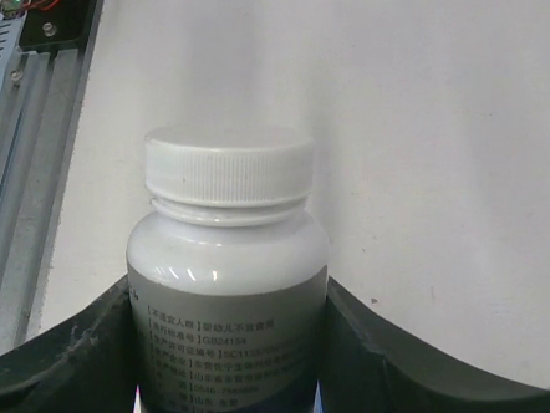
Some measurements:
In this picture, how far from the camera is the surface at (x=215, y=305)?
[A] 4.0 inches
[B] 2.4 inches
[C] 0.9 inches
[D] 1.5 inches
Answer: [A] 4.0 inches
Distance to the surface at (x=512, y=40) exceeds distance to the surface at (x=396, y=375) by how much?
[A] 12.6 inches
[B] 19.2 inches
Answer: [A] 12.6 inches
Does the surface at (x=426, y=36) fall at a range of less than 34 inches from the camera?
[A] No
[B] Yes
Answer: [B] Yes
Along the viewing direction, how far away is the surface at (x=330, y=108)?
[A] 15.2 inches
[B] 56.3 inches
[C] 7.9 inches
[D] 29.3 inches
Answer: [A] 15.2 inches
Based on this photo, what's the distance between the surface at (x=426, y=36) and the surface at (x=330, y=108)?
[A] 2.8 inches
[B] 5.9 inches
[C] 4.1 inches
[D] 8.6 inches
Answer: [C] 4.1 inches
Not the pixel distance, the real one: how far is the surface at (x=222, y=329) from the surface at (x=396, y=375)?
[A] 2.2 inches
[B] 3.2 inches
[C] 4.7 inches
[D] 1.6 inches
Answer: [D] 1.6 inches
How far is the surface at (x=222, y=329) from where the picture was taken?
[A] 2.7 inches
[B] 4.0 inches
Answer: [B] 4.0 inches
